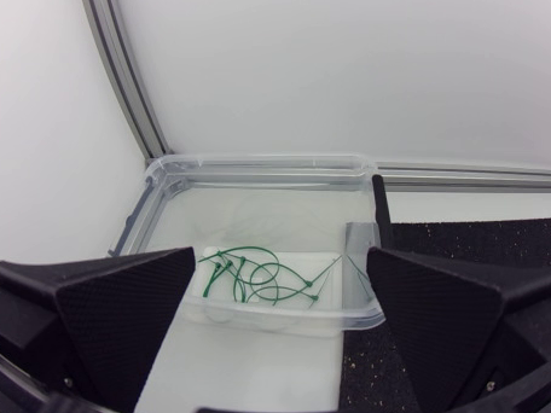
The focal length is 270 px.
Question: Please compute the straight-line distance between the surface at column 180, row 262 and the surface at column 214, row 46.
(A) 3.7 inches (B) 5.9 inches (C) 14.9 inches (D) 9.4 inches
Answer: (C)

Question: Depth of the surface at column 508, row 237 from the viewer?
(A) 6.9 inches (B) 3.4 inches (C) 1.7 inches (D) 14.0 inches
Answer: (D)

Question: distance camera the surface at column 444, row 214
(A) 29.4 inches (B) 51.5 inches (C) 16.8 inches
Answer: (C)

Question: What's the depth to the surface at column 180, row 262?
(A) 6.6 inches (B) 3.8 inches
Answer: (B)

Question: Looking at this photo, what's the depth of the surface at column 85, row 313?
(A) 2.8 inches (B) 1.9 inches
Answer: (B)

